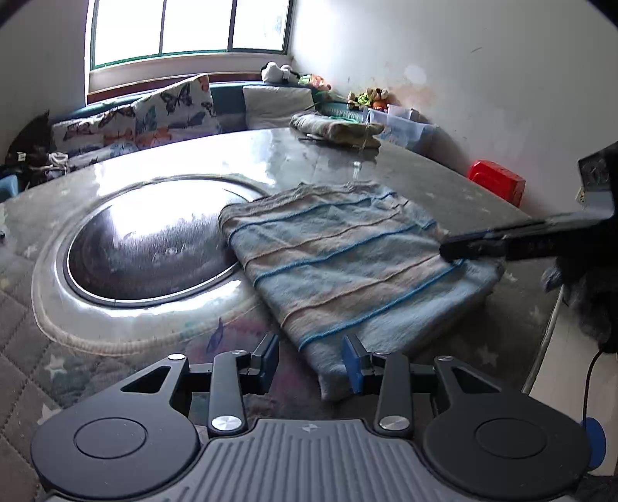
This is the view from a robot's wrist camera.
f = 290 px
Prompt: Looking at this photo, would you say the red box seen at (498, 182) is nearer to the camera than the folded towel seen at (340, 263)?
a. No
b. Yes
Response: a.

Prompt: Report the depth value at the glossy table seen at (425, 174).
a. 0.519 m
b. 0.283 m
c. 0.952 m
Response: a.

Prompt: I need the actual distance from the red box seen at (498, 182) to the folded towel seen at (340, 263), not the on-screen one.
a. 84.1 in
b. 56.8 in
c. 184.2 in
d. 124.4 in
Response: b.

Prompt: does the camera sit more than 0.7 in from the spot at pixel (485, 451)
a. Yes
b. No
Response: a.

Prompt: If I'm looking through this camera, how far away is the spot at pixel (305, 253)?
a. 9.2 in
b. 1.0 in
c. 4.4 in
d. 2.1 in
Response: a.

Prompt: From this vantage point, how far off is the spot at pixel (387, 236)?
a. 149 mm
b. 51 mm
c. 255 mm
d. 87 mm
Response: c.

